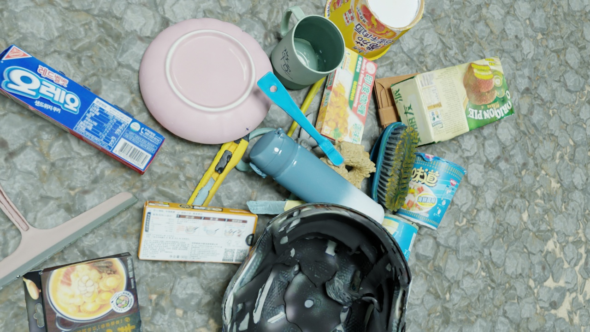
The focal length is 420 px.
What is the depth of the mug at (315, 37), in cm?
63.1
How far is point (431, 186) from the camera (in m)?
0.659
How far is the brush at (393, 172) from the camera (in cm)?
68.8
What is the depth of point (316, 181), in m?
0.579
